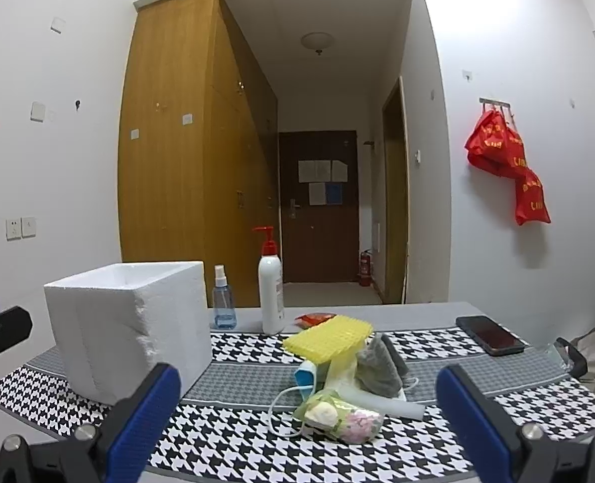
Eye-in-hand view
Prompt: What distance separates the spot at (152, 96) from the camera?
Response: 158.1cm, roughly.

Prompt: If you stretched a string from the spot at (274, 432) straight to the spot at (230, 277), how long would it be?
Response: They're about 183.9cm apart.

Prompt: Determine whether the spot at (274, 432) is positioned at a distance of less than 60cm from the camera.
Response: Yes

